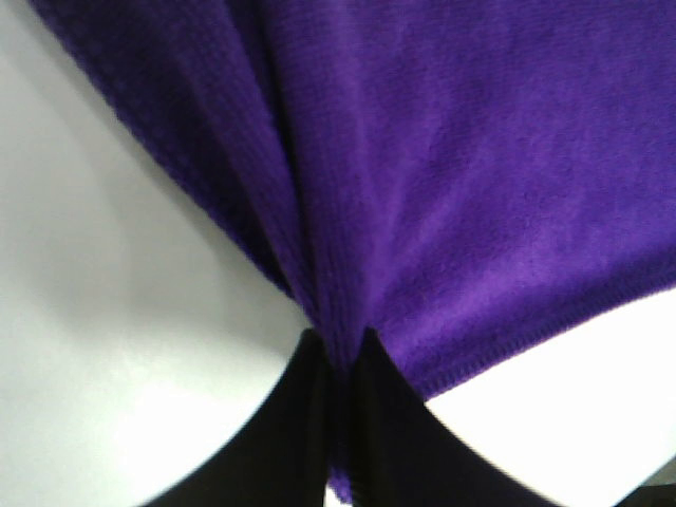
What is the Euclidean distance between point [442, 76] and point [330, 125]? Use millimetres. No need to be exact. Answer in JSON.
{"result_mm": 31}
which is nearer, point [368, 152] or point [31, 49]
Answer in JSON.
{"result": "point [31, 49]"}
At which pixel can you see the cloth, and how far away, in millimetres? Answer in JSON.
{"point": [444, 180], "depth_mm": 128}
